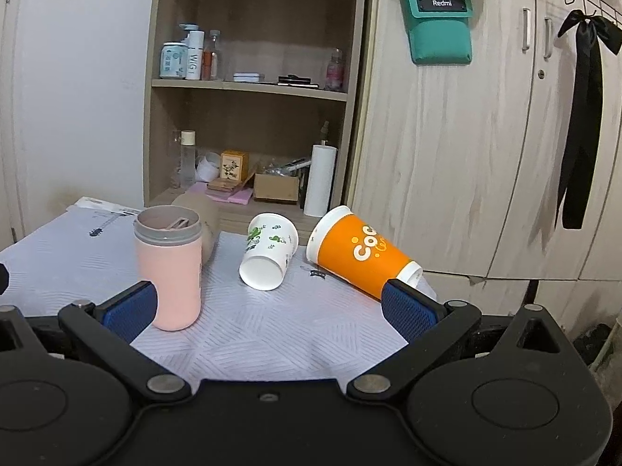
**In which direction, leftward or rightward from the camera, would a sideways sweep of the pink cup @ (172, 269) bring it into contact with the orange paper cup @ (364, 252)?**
rightward

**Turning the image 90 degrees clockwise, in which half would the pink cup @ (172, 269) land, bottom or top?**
top

